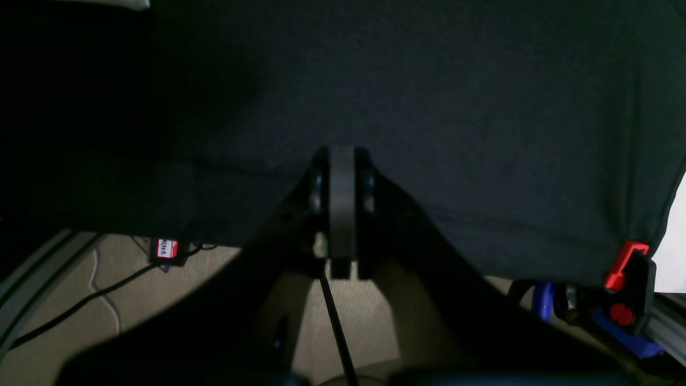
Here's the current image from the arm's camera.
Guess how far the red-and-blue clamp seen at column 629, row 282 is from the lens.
about 326 mm

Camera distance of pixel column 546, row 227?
about 272 mm

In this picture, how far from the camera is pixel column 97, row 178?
about 173 mm

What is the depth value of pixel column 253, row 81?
about 175 mm

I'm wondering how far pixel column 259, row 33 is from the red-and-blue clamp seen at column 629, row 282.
about 438 mm

